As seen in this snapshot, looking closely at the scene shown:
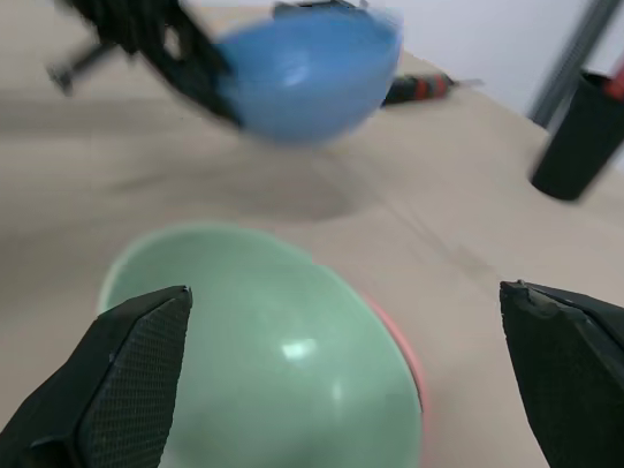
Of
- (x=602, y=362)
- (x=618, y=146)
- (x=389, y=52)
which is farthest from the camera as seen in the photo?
(x=618, y=146)

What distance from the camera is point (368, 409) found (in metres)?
0.21

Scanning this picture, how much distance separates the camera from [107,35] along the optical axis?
0.28 meters

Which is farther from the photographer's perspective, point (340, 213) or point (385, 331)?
point (340, 213)

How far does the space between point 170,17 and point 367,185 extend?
21.7 cm

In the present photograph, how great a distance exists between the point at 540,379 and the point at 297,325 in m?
0.17

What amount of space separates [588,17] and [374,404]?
0.91m

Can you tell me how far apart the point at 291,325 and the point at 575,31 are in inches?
35.31

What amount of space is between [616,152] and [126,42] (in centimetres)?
45.2

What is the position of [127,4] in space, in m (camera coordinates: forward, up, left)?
(0.250, 0.126, 0.102)

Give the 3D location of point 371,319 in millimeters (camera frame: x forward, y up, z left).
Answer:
(238, -45, -31)

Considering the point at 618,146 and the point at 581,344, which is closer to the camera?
the point at 581,344

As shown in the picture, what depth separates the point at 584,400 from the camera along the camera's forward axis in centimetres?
6.8

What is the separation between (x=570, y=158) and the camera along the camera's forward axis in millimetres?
467

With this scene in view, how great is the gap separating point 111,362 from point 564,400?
0.07 metres

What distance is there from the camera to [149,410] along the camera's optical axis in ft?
0.24

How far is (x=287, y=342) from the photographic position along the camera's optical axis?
9.39 inches

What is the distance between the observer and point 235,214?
338 millimetres

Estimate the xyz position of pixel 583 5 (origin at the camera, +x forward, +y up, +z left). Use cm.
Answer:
(83.8, 41.8, -49.5)

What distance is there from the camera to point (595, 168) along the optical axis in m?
0.46

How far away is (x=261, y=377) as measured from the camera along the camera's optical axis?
0.743ft

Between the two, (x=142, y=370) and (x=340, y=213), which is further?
(x=340, y=213)

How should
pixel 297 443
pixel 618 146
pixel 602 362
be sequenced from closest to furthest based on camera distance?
pixel 602 362, pixel 297 443, pixel 618 146
